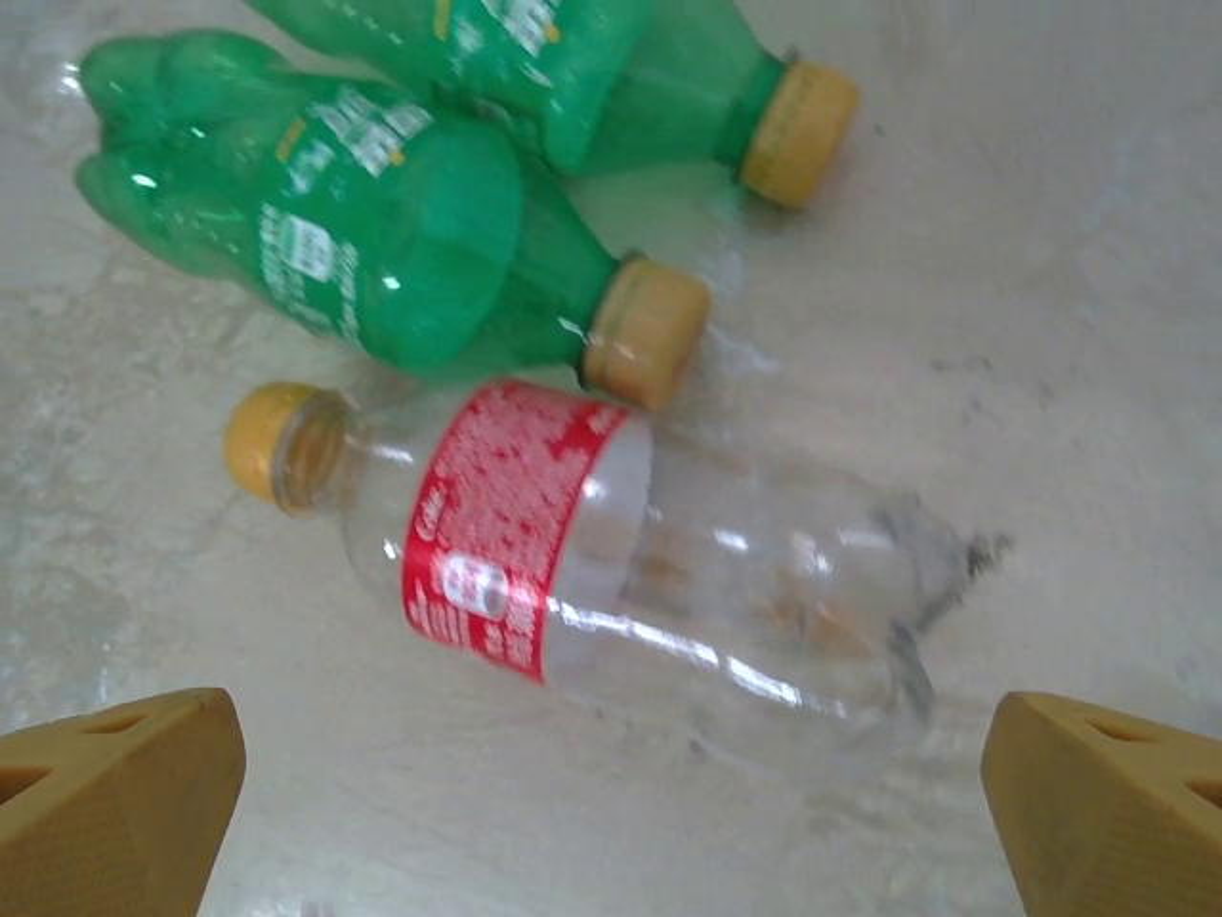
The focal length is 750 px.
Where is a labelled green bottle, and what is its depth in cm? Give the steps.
Pixel: (388, 220)
Edge pixels: (336, 334), (430, 109)
Size in the image = sqrt((430 - 336)^2 + (334 - 109)^2) = 244 px
Physical size: about 5.3 cm
Depth = focal length * physical size / size in the image = 750 * 5.3 / 244 = 16.3 cm
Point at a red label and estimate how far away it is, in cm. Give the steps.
Pixel: (520, 449)
Edge pixels: (460, 647), (543, 391)
Size in the image = sqrt((543 - 460)^2 + (647 - 391)^2) = 269 px
Physical size: about 5.3 cm
Depth = focal length * physical size / size in the image = 750 * 5.3 / 269 = 14.8 cm
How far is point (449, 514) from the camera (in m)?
0.14
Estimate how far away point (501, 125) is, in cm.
16.9
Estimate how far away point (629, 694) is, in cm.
14.7
